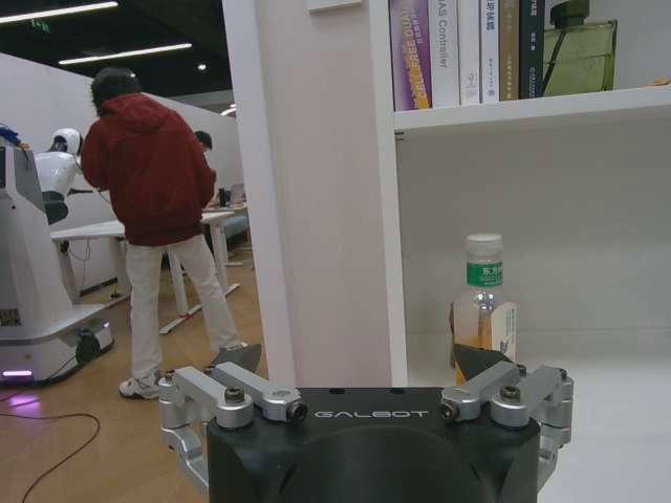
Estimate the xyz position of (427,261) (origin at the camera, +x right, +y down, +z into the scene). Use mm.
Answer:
(154, 7, 692)

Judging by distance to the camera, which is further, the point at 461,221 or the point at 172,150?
the point at 172,150

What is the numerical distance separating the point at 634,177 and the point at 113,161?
1.799 meters

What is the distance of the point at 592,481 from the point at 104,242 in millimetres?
4752

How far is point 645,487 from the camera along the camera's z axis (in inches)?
13.53

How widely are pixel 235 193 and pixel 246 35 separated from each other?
4.690 metres

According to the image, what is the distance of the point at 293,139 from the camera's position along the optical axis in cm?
69.4

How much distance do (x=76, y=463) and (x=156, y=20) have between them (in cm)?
647.2

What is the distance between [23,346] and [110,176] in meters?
1.164

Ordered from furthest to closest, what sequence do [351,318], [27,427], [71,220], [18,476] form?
[71,220]
[27,427]
[18,476]
[351,318]

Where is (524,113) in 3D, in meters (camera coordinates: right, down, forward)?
(0.188, -0.142, 0.405)

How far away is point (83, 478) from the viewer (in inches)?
60.36

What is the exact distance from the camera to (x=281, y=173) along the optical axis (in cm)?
71.0

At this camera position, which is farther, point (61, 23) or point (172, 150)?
point (61, 23)

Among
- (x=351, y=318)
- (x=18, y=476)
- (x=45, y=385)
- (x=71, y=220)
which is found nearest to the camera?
(x=351, y=318)

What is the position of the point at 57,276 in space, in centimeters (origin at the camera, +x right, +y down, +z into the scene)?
(-159.7, 10.9, 234.6)

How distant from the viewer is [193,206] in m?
1.953

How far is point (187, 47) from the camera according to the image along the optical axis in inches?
241.44

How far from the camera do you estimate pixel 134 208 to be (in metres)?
1.809

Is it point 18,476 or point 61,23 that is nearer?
point 18,476

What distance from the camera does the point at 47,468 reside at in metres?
1.602

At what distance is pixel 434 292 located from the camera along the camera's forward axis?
702 mm

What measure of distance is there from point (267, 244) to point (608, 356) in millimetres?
558
